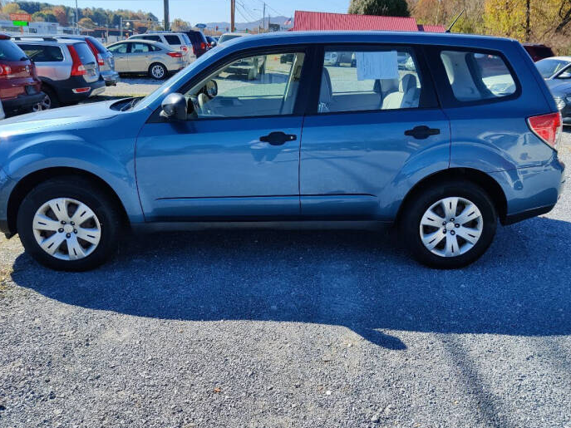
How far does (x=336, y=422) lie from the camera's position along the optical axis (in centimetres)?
266

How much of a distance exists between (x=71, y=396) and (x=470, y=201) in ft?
10.1

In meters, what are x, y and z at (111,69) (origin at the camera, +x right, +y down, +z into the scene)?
(-4.93, -4.10, 15.39)

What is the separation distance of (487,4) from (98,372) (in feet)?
112

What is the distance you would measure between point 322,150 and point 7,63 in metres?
7.03

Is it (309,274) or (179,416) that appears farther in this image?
(309,274)

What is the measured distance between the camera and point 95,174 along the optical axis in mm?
4075

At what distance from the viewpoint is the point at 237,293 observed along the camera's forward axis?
3985mm

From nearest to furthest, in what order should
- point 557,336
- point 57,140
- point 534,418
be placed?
point 534,418, point 557,336, point 57,140

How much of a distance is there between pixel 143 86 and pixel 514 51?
638 inches

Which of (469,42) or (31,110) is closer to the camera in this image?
(469,42)

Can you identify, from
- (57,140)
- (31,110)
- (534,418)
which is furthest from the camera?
(31,110)

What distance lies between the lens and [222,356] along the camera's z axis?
3210mm

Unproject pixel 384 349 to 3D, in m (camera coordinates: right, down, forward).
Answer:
(0.60, 0.82, 3.28)

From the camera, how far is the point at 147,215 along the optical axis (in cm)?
421

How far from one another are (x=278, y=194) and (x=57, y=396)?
207cm

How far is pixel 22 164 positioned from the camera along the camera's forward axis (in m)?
4.06

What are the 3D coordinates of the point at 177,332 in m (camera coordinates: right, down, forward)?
(-0.69, 0.75, 3.47)

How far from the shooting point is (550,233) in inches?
207

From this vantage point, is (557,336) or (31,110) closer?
(557,336)

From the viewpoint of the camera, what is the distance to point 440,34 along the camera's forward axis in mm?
4324

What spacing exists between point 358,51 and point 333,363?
2.44 metres

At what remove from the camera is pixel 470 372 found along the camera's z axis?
306 cm
